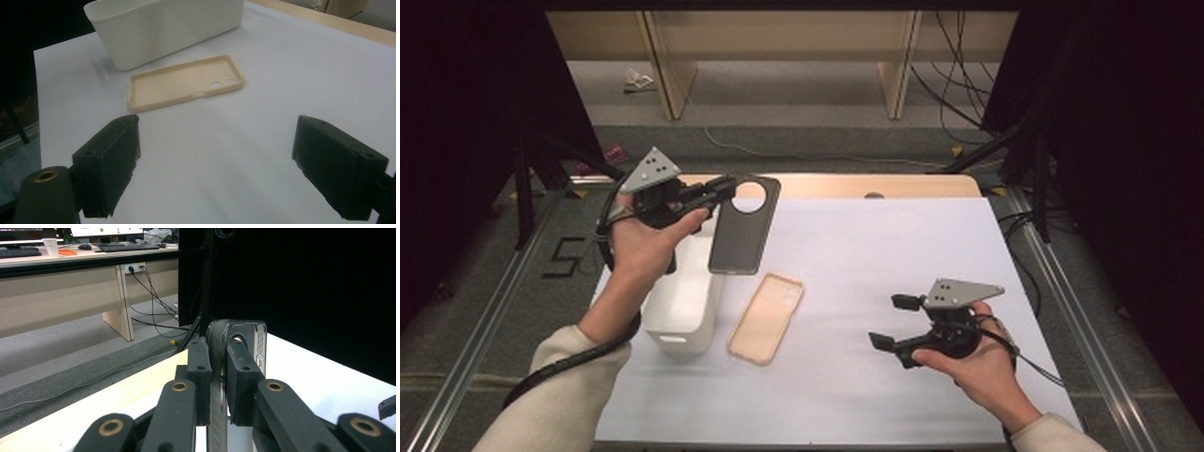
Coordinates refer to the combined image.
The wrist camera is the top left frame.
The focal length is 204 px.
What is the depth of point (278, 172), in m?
0.197
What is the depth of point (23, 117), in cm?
115.5
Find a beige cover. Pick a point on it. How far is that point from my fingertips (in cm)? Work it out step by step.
Where the fingertips would meet: at (213, 124), depth ≈ 11.2 cm
Beige cover: at (187, 84), depth ≈ 30.4 cm
Ahead = object depth - fingertip depth = 30.4 - 11.2 = 19.2 cm
Right of the fingertips ≈ -2.4 cm
Down from the fingertips ≈ -4.8 cm
Distance = √(ahead² + right² + down²) = √(19.2² + (-2.4)² + (-4.8)²) = 19.9 cm
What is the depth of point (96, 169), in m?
0.063
